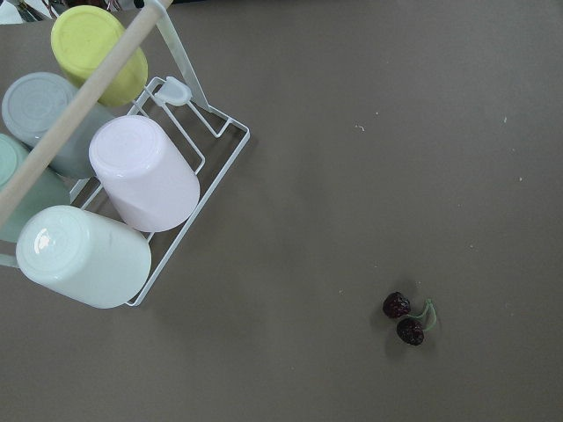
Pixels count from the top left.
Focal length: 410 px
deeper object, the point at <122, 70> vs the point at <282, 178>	The point at <282, 178>.
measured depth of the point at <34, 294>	429 mm.
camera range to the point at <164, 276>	432 mm.
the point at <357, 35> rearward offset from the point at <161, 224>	146 mm.
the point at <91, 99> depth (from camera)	296 mm.
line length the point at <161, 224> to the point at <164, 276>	105 mm.
